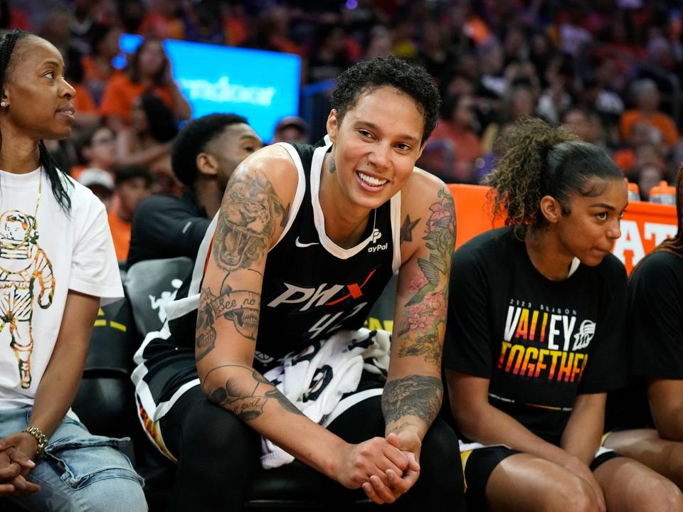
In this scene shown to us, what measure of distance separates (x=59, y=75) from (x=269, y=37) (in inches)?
253

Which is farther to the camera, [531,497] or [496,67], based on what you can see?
[496,67]

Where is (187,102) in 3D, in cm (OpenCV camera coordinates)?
(-125, -125, 690)

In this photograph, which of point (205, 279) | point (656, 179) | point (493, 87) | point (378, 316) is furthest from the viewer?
point (493, 87)

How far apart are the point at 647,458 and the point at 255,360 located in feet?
4.36

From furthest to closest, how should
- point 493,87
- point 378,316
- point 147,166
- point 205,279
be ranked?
point 493,87 → point 147,166 → point 378,316 → point 205,279

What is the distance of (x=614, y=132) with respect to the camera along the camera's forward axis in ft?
31.2

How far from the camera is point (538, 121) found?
2.96 meters

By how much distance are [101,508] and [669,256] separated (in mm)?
2033

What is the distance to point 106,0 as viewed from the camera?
7.82 m

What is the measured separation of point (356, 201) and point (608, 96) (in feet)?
27.8

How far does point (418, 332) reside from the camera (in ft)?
8.04

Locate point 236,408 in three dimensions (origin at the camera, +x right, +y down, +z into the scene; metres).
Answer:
(-0.26, 0.39, 2.14)

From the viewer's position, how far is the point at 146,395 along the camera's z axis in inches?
102

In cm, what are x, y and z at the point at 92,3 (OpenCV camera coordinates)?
(-227, -230, 773)

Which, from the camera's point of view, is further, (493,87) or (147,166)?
(493,87)

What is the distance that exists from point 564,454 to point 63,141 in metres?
3.79

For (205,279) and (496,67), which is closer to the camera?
(205,279)

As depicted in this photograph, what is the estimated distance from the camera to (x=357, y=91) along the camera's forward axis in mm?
2355

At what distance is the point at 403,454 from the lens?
205 centimetres

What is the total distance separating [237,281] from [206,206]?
1.50 metres

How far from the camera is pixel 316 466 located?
211 centimetres

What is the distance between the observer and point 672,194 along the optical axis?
3832 millimetres
